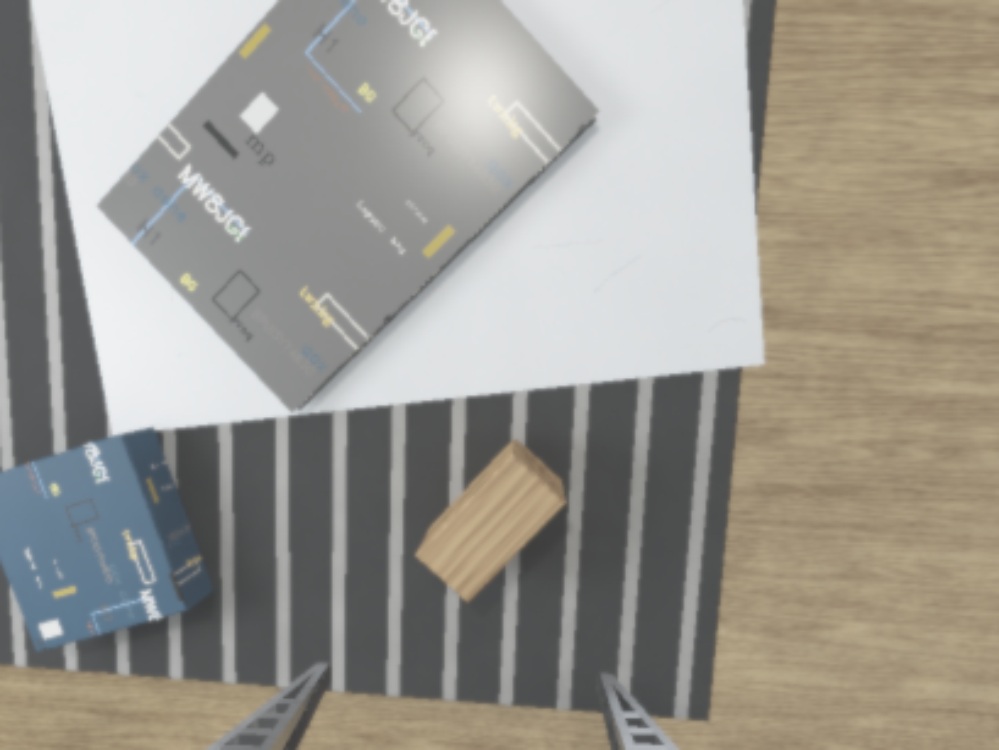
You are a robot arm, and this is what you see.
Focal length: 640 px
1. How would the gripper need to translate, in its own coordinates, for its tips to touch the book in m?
Reaching the book means the fingers travel 0.064 metres to the left, 0.171 metres up and 0.157 metres forward.
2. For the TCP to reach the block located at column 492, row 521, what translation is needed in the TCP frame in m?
In the tool frame, the block located at column 492, row 521 is offset from the fingertips by 0.004 metres to the right, 0.006 metres up and 0.116 metres forward.
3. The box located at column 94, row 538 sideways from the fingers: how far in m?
The arm's lateral step to align the jaws with the box located at column 94, row 538 is 0.193 metres to the left.
